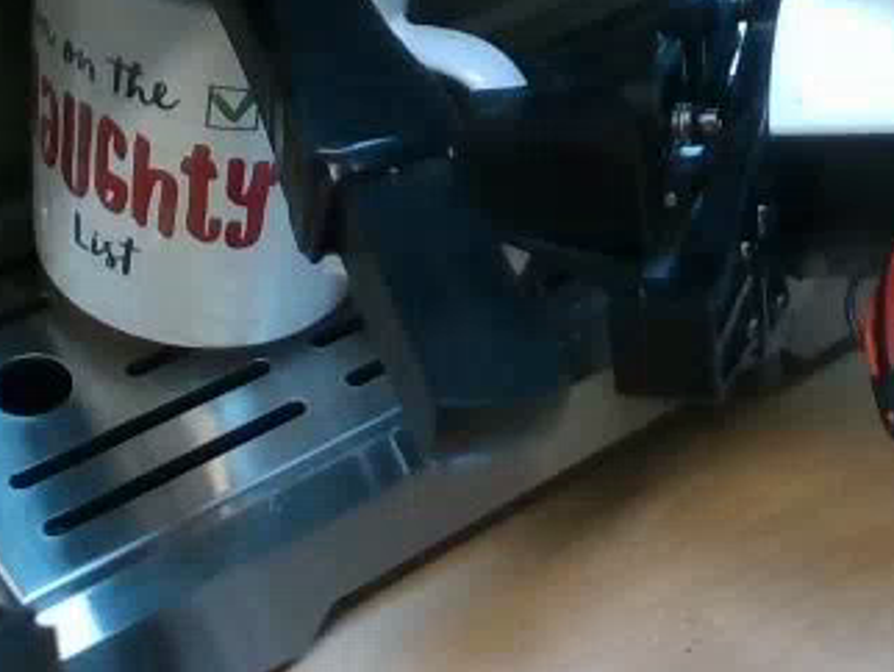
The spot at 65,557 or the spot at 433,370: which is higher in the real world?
the spot at 433,370

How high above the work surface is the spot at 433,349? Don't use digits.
nineteen centimetres

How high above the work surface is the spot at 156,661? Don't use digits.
four centimetres

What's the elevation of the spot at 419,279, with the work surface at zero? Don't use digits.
nineteen centimetres

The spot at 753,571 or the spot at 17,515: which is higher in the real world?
the spot at 17,515

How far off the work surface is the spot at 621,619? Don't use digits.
zero centimetres

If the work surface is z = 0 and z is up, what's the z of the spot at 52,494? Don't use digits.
six centimetres

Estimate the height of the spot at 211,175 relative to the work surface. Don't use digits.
twelve centimetres

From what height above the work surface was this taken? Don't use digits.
thirty-six centimetres

